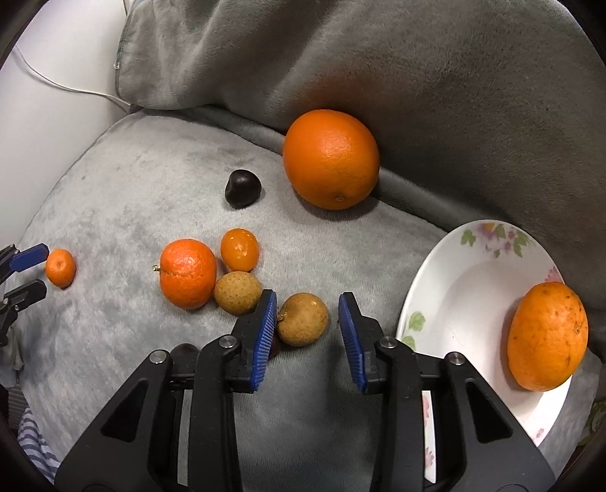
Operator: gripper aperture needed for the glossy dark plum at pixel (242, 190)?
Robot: Around 2.6 centimeters across.
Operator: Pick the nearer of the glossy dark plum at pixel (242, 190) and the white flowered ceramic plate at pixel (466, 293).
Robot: Going with the white flowered ceramic plate.
